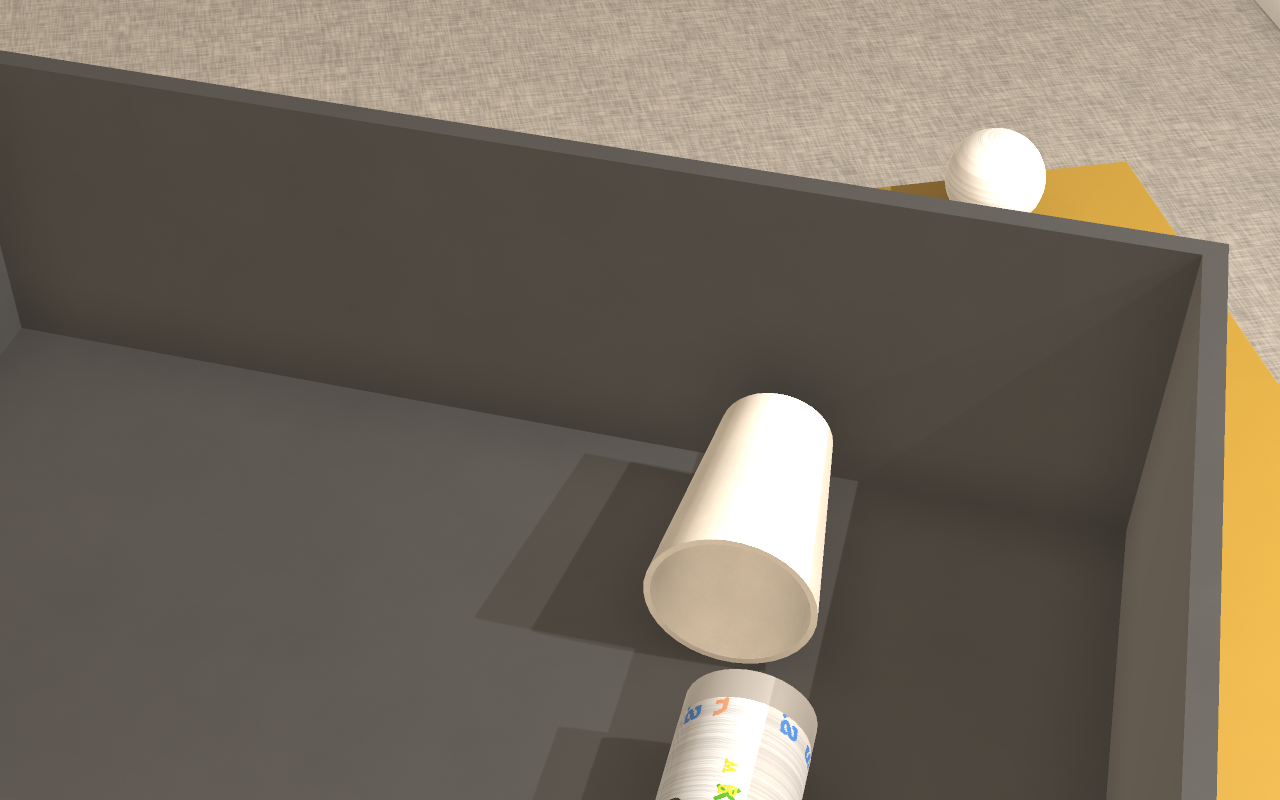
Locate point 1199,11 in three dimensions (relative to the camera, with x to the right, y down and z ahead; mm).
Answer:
(815, -566, 2762)

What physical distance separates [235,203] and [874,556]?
34.9 centimetres

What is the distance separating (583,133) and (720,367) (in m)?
1.629

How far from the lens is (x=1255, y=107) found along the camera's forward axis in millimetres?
2576

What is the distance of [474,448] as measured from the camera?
945mm

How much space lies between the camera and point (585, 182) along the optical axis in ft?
2.799

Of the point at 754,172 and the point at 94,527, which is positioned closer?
the point at 754,172

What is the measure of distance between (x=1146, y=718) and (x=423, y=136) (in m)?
0.402

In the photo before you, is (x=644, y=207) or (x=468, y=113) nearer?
(x=644, y=207)

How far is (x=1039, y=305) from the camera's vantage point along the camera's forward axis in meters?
0.837

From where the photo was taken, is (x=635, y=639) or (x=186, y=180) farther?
(x=186, y=180)

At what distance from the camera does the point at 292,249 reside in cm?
92.3

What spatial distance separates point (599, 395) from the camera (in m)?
0.937

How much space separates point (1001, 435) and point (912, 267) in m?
0.104

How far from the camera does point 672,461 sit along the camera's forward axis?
941mm

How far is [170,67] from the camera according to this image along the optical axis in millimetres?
2593

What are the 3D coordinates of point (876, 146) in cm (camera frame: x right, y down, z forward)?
(31.0, -33.2, 248.8)
